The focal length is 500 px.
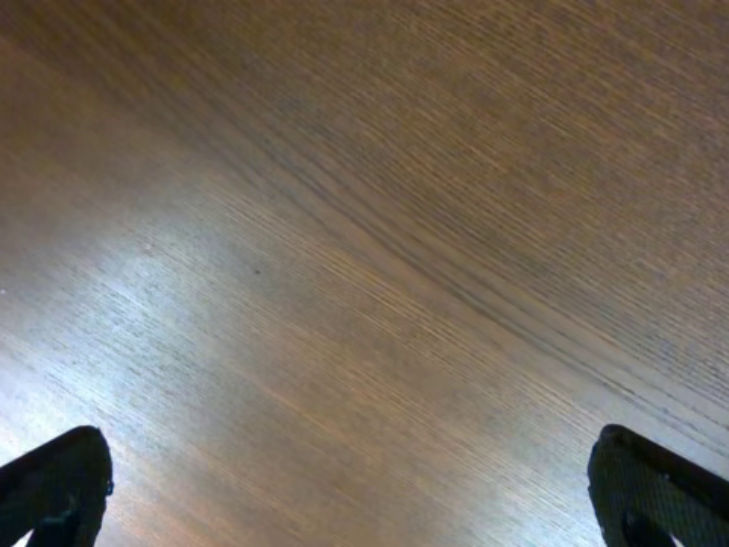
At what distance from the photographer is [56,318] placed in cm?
30.2

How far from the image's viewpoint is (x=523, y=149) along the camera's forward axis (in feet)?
0.651

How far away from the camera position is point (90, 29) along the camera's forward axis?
0.232 metres

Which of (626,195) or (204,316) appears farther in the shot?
(204,316)

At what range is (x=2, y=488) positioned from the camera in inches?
2.66

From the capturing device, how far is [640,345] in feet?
0.695

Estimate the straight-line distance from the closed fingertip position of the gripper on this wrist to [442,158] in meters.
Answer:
0.144

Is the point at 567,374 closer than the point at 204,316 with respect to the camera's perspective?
Yes

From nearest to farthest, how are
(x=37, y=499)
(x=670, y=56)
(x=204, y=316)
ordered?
(x=37, y=499), (x=670, y=56), (x=204, y=316)

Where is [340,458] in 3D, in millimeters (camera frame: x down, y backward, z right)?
(104, -278, -13)

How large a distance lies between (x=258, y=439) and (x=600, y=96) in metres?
0.246

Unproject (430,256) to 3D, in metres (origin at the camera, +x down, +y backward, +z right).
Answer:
(-0.008, -0.224, 0.030)

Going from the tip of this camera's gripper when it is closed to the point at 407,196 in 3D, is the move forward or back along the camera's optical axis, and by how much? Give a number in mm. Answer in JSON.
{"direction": "forward", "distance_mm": 122}

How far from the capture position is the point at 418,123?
20.6 centimetres

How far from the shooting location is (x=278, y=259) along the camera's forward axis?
0.805ft

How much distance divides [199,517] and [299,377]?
5.77 inches

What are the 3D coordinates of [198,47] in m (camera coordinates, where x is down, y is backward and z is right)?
(-0.102, -0.221, -0.075)

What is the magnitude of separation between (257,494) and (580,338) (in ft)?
0.705

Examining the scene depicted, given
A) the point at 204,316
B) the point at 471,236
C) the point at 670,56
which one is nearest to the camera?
the point at 670,56

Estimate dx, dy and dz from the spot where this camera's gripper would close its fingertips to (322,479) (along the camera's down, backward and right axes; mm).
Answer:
(86, -192, -22)

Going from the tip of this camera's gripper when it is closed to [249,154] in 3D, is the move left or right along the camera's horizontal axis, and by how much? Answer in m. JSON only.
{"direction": "left", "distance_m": 0.051}

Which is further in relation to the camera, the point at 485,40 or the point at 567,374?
the point at 567,374

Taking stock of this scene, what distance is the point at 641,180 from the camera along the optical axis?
0.191 m

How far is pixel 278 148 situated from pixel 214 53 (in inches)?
1.97

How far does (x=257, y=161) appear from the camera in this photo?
0.759 feet

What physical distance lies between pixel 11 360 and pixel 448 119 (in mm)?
327

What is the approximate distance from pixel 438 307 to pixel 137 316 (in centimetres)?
17.5
